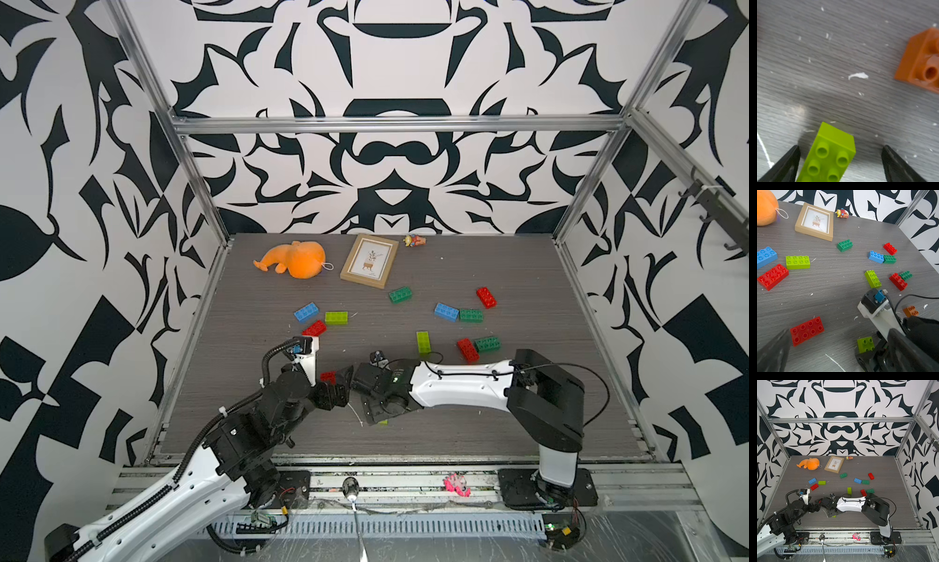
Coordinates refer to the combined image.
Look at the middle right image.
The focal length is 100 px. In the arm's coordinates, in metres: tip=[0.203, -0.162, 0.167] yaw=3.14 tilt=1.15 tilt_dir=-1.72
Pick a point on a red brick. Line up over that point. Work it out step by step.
Red brick: pixel (807, 330)
Going straight down, the gripper lands at: (814, 349)
Gap right in the image ≈ -0.021 m
Gap up in the image ≈ 0.029 m
Image right, in the arm's axes = (cos(yaw), sin(yaw)) = (cos(3.14), sin(3.14)) = (-1.000, 0.002)
Image up, in the arm's axes = (-sin(yaw), cos(yaw)) = (-0.002, -1.000)
Move = gap right · image right + gap up · image up = -0.021 · (-1.000, 0.002) + 0.029 · (-0.002, -1.000) = (0.021, -0.029) m
Target = tip + move = (0.203, -0.162) + (0.021, -0.029) = (0.224, -0.191) m
Length of the move = √(0.021² + (-0.029)²) = 0.036 m
Lined up to begin with (within 0.02 m)? 0.036 ≥ 0.02, so no
